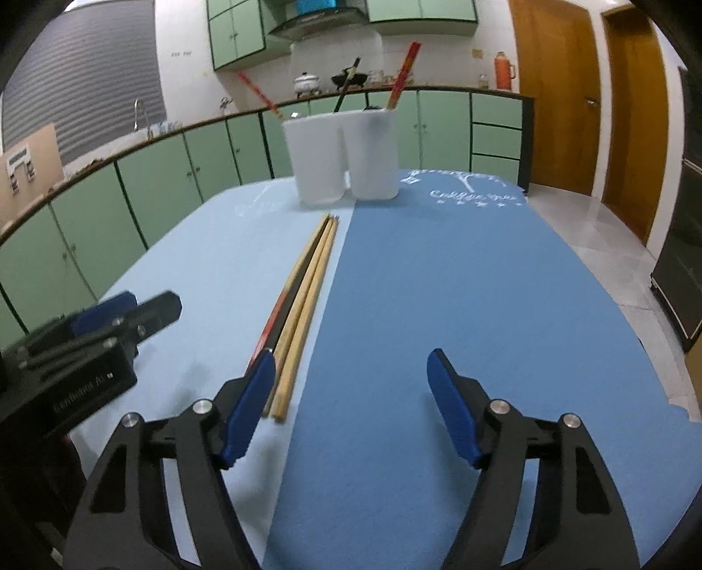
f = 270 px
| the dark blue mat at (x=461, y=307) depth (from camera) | 0.175 m |
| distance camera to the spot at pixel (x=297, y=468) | 0.102 m |
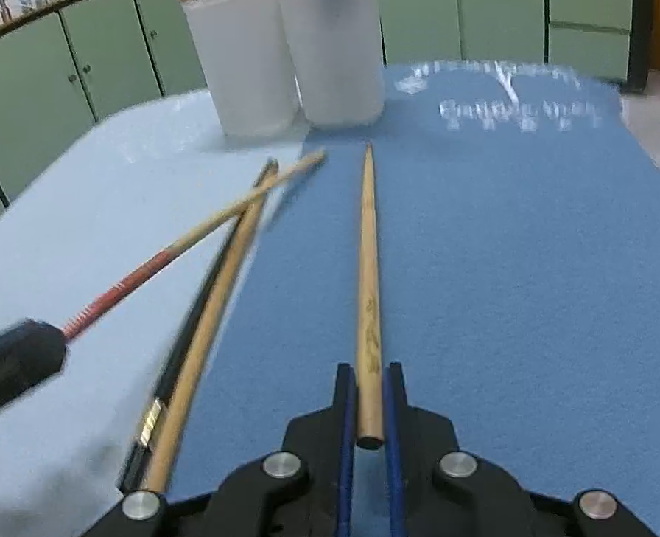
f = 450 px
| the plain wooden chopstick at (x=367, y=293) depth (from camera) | 0.157 m |
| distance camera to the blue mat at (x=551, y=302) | 0.173 m |
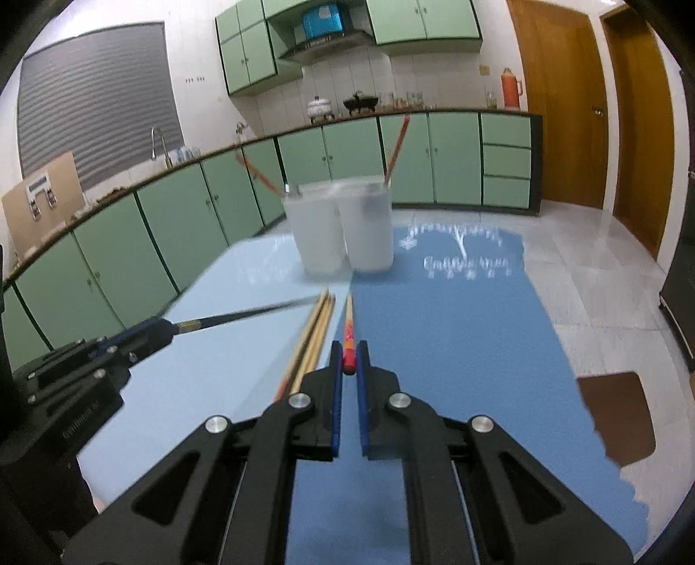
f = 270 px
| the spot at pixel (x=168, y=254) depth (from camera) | 1.310 m |
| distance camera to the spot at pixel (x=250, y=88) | 1.972 m |
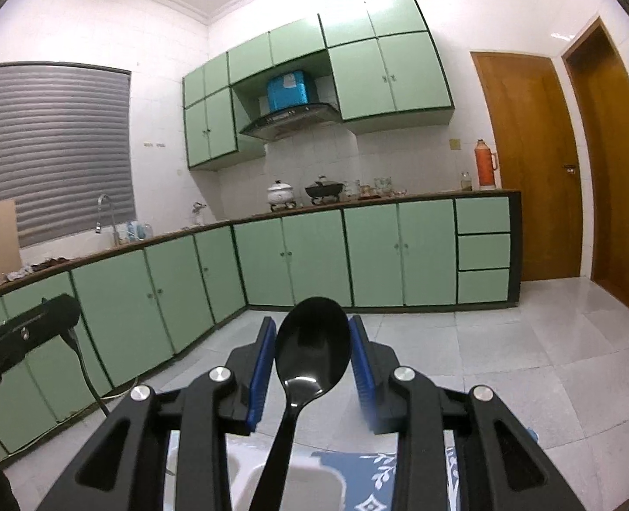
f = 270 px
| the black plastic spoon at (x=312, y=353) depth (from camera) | 0.109 m |
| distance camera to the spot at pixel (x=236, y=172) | 2.603 m |
